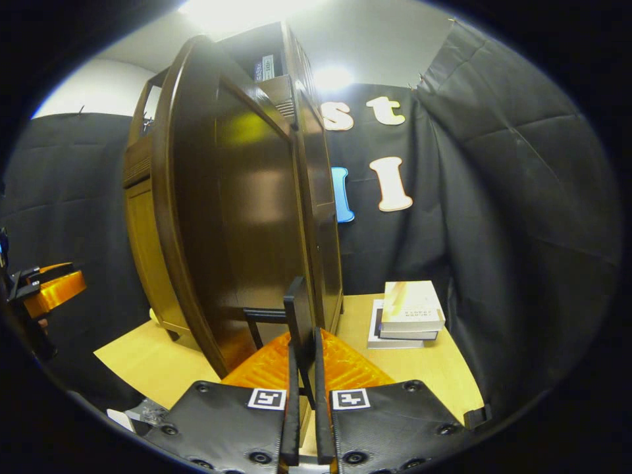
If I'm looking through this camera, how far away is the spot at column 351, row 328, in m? 0.612
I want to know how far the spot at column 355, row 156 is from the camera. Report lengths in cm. 97.3
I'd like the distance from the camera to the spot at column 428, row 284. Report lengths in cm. 62.8
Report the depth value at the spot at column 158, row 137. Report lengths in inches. 2.6
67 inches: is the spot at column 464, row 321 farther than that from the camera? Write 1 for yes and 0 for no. 0
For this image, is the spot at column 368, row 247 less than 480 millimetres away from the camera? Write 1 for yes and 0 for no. 0
